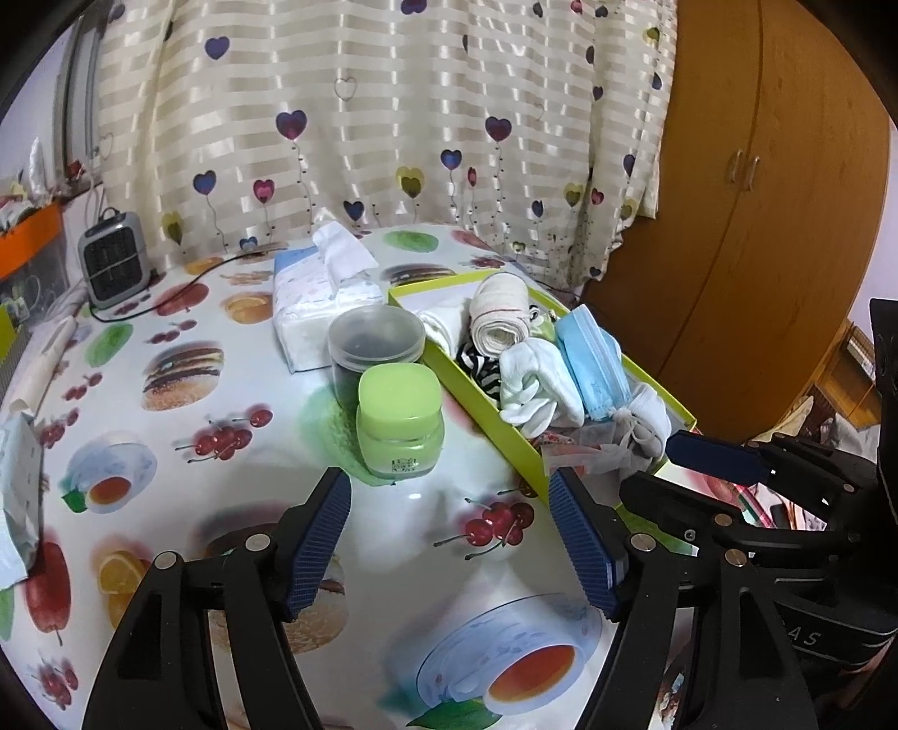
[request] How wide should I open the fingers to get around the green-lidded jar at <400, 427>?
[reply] 1.9 inches.
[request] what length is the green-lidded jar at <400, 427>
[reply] 2.8 inches.
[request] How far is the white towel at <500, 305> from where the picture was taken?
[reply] 10.0 inches.
